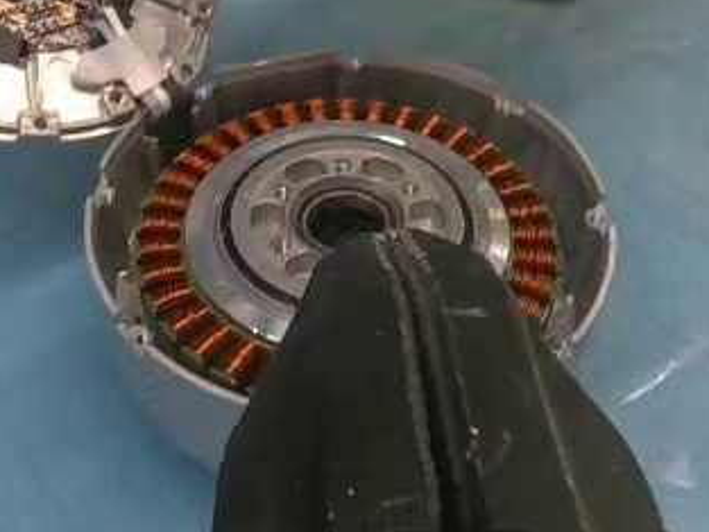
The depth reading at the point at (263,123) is 18.5 cm.
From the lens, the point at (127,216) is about 17.0 cm away.
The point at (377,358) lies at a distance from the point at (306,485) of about 1.3 cm.
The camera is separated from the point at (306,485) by 6.4 cm.
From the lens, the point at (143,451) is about 16.8 cm away.
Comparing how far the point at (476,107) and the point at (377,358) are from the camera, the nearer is the point at (377,358).
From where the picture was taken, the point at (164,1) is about 18.8 cm away.
